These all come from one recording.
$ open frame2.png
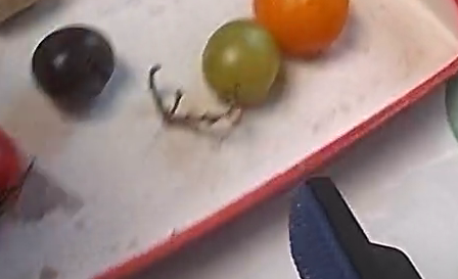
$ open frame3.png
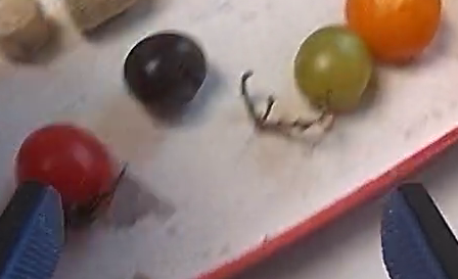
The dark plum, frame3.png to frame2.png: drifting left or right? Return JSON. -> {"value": "left"}
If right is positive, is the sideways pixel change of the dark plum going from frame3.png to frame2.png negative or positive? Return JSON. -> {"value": "negative"}
